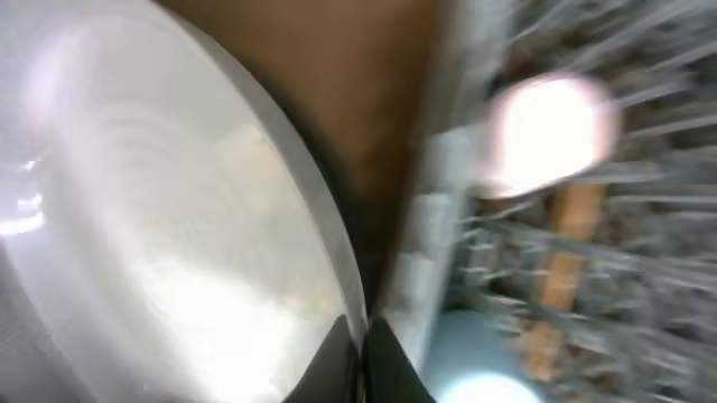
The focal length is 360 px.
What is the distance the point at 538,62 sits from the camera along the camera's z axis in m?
0.296

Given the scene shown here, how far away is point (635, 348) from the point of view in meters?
0.292

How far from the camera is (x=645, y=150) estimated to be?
29.5 centimetres

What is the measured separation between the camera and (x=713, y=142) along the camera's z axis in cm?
28.5

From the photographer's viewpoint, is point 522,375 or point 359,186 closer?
point 522,375

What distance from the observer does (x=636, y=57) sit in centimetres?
29.6

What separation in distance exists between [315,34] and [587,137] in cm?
21.7

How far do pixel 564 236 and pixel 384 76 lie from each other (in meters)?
0.196

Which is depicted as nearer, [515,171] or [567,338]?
[515,171]

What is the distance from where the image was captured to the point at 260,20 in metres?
0.299

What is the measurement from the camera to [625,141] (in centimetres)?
29.6

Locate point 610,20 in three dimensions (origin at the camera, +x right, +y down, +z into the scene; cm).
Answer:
(20.5, -14.5, 28.9)

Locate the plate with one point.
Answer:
(168, 224)

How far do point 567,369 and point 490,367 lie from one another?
0.136 m

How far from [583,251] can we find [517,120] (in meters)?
0.158

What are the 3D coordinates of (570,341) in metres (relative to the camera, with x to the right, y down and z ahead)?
(0.175, 0.115, 0.293)

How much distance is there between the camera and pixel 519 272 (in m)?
0.294
